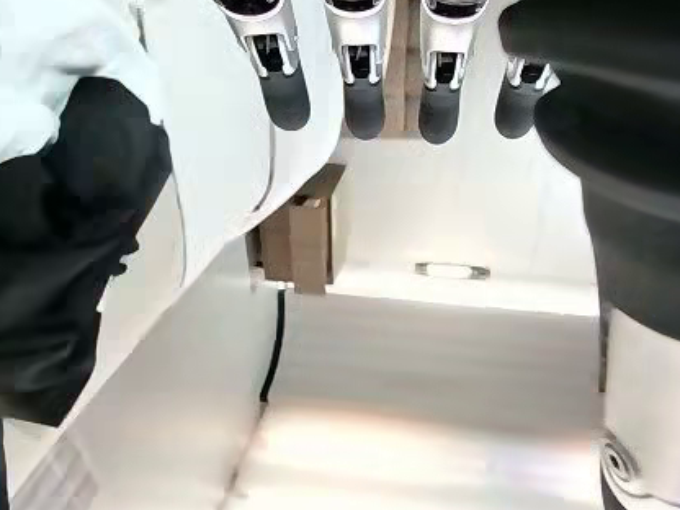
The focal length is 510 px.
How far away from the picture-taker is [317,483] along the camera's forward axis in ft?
7.513

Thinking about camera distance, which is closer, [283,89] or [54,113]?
[283,89]

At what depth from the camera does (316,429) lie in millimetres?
2474

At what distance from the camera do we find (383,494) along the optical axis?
7.326 ft

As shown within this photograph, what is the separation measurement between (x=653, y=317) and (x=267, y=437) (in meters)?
2.574

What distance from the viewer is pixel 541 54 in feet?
0.199

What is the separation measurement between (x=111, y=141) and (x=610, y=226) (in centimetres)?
42.7

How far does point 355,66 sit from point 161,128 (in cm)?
38.4

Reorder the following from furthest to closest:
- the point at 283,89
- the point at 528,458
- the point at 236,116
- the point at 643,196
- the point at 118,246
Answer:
the point at 528,458 → the point at 236,116 → the point at 118,246 → the point at 283,89 → the point at 643,196

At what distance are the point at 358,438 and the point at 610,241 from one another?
98.61 inches

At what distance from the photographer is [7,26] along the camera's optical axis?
347mm

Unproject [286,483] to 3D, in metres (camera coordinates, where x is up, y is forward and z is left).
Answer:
(-0.991, 2.299, 0.217)

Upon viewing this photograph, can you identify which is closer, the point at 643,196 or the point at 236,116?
the point at 643,196

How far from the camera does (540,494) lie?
2.163 meters

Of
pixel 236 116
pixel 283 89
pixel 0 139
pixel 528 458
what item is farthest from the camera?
pixel 528 458

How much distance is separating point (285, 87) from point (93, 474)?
1.480 m

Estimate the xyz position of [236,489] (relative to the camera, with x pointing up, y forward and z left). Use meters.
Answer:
(-1.005, 2.294, 0.430)

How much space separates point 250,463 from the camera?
93.65 inches

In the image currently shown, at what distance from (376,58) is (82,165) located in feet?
1.048

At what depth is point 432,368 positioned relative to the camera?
259.8 centimetres

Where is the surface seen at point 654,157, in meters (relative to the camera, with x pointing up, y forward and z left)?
(0.010, 0.051, -0.034)

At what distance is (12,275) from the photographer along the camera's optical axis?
1.179ft

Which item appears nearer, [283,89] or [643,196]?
[643,196]
